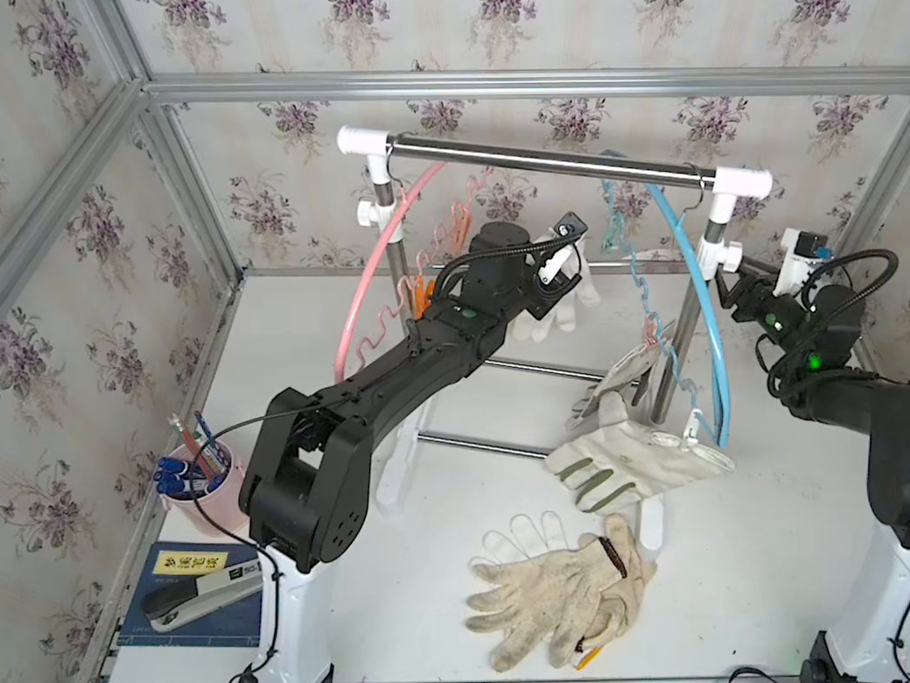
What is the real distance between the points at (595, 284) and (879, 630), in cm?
55.8
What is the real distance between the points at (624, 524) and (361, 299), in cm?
48.5
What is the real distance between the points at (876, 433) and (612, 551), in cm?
40.4
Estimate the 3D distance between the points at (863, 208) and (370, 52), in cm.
89.8
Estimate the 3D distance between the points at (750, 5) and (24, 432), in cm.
110.7
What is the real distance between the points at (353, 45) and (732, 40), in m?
0.566
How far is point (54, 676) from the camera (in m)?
0.794
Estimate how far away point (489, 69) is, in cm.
98.8
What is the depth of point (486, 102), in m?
1.037
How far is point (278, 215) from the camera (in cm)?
118.7
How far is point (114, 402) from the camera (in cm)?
94.0
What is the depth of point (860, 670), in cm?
63.7
